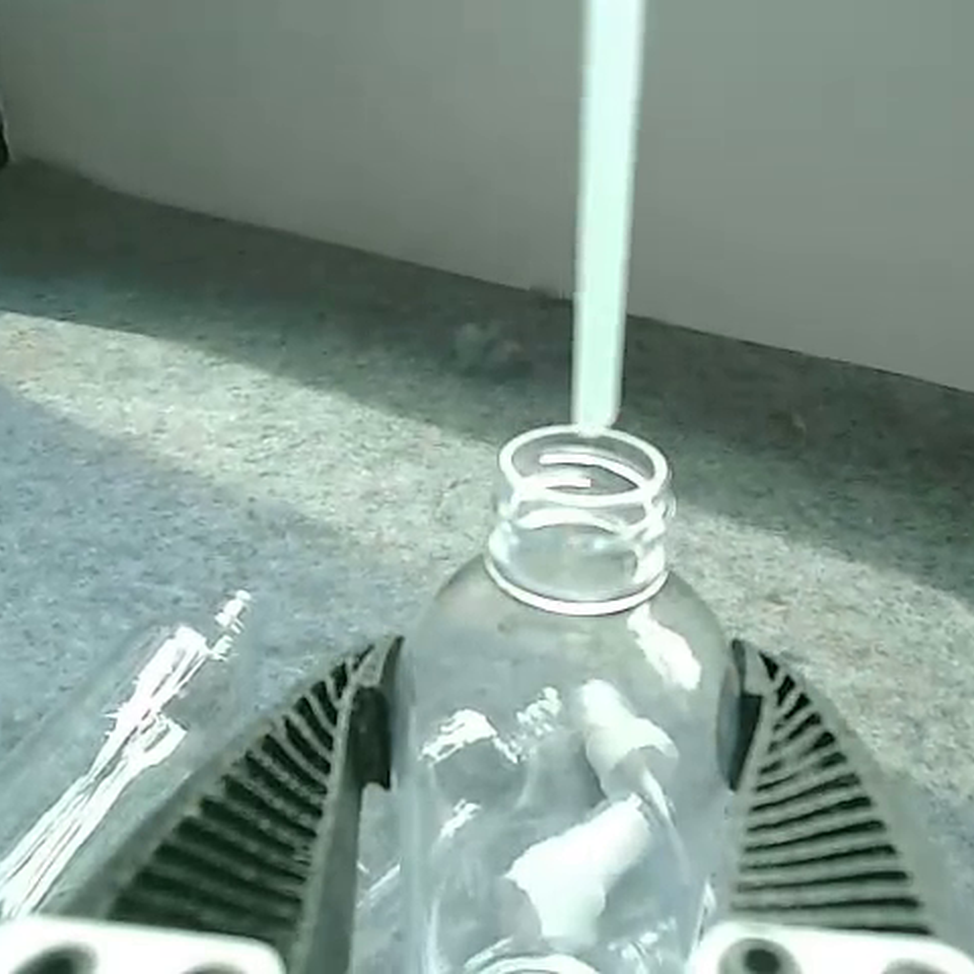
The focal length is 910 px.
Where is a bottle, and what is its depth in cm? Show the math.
Pixel: (567, 674)
Endpoints: (398, 700), (733, 700)
Apparent span = 733 - 398 = 335 px
Actual span ≈ 4.2 cm
Distance from the camera = focal length × actual span / apparent span = 910 × 4.2 / 335 = 11.4 cm
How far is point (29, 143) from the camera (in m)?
0.674
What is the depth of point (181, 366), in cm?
44.4
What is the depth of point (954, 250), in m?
0.411
